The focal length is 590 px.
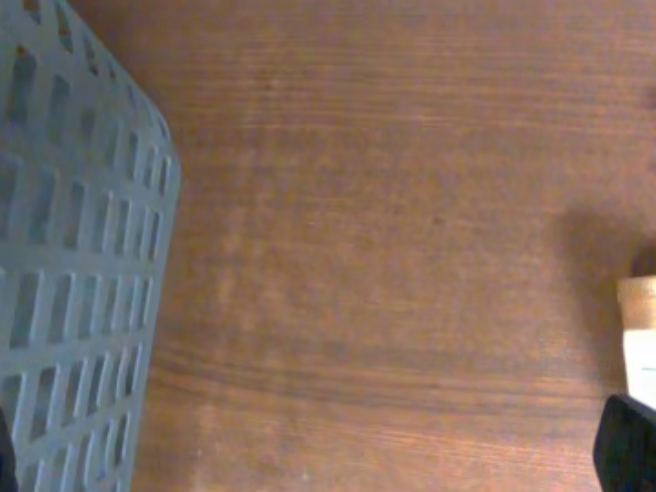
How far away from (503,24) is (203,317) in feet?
0.846

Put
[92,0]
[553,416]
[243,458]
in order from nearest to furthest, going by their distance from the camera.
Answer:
[553,416]
[243,458]
[92,0]

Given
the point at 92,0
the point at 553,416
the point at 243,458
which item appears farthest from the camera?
the point at 92,0

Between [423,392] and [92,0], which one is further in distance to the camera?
[92,0]

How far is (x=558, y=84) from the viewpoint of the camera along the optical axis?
34.9 cm

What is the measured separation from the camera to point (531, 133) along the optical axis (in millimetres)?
348

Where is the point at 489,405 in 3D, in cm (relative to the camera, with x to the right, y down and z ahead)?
(9.0, 8.9, 33.7)

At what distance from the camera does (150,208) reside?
333 millimetres

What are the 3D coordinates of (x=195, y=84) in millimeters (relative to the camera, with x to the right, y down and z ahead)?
(-88, -107, 386)

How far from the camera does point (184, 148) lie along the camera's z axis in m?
0.383

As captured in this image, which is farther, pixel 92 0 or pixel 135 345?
pixel 92 0

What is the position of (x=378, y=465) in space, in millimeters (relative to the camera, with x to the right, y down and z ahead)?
(28, 125, 343)

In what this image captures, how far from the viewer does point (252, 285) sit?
1.202ft

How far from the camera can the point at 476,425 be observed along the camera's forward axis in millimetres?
337

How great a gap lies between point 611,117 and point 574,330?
12.4cm

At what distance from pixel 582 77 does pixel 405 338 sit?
184 millimetres

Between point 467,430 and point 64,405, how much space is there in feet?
0.695

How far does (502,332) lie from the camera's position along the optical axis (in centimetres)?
34.0

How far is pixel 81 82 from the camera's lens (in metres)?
0.233

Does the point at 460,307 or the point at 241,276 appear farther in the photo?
the point at 241,276

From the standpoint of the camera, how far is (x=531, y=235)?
0.343m

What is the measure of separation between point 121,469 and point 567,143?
320 millimetres

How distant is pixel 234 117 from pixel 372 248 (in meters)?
0.124
